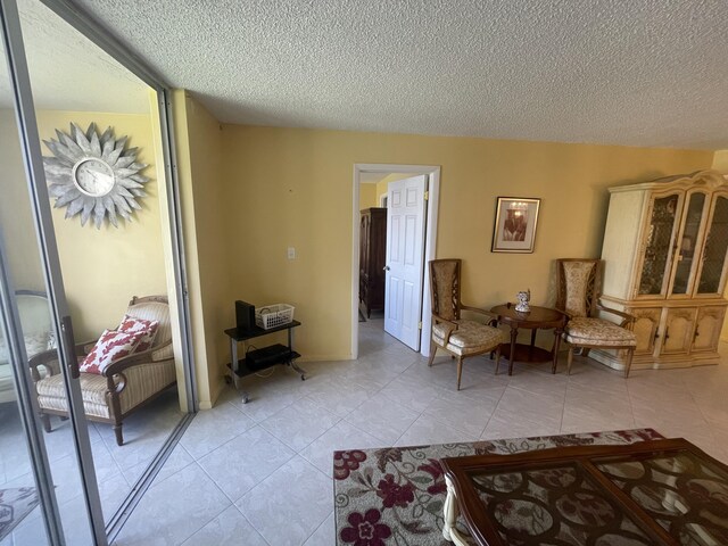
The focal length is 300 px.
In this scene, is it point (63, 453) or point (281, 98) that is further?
point (281, 98)

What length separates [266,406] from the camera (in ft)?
7.96

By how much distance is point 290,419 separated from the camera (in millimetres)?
2277

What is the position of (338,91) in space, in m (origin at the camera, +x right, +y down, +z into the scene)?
(-0.17, -1.23, 2.03)

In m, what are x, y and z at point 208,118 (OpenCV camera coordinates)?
(-1.25, -1.24, 2.39)

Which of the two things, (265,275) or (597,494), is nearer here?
(597,494)

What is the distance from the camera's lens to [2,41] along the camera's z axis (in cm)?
96

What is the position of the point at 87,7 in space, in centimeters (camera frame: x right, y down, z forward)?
(-115, -111, 124)

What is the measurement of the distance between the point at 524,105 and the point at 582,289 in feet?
7.10

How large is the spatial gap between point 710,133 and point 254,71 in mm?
3978

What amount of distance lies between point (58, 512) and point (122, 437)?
0.99 metres

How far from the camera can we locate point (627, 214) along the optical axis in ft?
10.1

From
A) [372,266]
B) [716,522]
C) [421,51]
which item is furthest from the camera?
[372,266]

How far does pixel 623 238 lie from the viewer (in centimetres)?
312

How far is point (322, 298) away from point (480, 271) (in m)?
1.78

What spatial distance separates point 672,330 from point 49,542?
492 centimetres

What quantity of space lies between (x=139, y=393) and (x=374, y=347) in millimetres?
2294

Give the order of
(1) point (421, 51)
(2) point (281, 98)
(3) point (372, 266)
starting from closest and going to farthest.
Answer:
(1) point (421, 51), (2) point (281, 98), (3) point (372, 266)

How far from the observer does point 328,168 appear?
2902mm

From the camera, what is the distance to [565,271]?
3.36 metres

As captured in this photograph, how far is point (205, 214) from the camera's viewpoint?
7.53 ft

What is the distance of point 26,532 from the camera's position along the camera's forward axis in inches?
40.9
